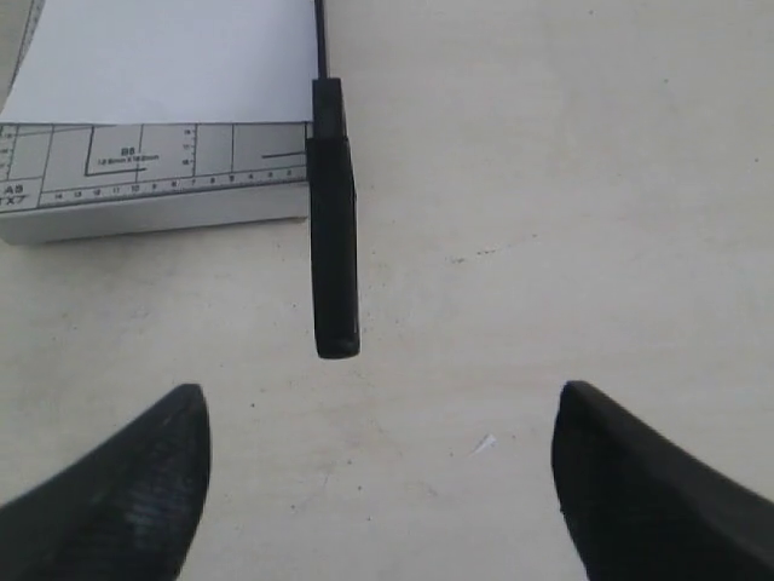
**Question:** is the grey gridded cutter board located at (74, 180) on the gripper's right side
**Answer:** No.

**Question:** Estimate the left/right move needed to align the gripper with the white paper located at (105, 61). Measure in centimeters. Positive means right.
**Answer:** -16.1

**Question:** how much further forward from the jaw tips to the grey gridded cutter board
Measure in centimeters.
**Answer:** 21.4

**Question:** Am I supposed to move up or down in my camera frame to point at the white paper?
**Answer:** up

